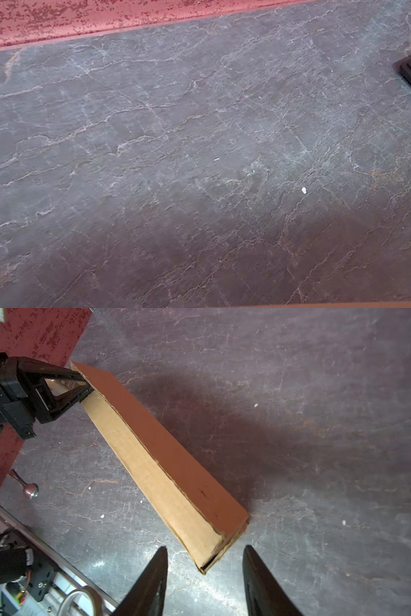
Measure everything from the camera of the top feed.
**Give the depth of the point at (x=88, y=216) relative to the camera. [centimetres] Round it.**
about 29 cm

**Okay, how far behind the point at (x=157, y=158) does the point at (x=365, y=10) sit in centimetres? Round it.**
about 26 cm

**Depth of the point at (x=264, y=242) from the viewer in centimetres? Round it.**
about 30 cm

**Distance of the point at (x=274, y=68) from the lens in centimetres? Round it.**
about 46 cm

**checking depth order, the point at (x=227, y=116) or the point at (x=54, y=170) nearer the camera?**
the point at (x=54, y=170)

